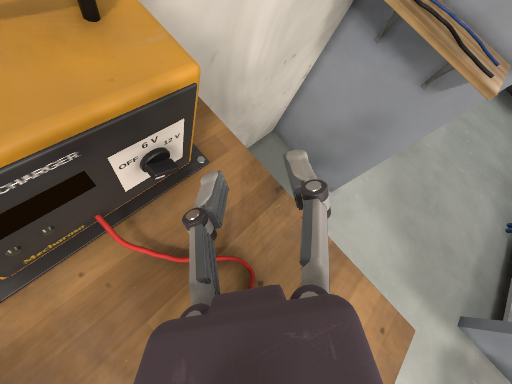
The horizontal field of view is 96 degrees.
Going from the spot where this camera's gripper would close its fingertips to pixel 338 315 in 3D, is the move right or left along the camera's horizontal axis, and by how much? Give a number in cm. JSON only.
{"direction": "right", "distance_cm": 1.8}

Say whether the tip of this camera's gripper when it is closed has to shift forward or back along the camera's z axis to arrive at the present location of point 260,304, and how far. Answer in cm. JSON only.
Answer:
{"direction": "back", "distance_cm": 7.1}

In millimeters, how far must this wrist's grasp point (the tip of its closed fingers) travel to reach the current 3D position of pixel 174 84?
142

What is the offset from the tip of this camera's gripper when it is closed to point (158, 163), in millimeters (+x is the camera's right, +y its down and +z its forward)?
(-112, -29, 135)

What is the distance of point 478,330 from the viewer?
1.412 m

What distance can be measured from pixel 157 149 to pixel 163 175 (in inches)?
1.17

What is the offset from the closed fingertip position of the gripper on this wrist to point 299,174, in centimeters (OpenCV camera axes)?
(2.2, -0.5, -1.8)

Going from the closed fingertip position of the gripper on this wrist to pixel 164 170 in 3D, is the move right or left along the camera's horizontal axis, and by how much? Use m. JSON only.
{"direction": "left", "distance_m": 0.105}

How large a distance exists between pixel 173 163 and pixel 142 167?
35 millimetres

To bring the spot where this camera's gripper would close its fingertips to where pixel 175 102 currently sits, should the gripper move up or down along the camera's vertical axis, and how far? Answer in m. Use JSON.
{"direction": "up", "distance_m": 0.083}

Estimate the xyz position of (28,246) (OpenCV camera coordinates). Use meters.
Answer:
(-0.233, 0.056, 0.234)

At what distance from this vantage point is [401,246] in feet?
5.287

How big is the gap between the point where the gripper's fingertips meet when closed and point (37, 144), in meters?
0.153

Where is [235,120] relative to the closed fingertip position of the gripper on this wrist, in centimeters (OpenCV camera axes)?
(-8.7, -30.3, 85.3)

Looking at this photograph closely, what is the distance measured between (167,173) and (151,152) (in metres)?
0.029

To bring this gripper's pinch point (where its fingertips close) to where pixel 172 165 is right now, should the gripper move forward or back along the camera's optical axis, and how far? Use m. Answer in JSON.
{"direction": "forward", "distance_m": 0.147}

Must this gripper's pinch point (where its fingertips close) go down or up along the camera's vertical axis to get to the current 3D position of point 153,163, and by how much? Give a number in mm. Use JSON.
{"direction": "up", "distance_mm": 29}

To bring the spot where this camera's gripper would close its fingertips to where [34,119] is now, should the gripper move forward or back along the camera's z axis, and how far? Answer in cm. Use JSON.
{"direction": "forward", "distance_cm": 2.3}

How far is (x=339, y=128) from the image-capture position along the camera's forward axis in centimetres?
125.3

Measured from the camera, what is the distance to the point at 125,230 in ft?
1.065
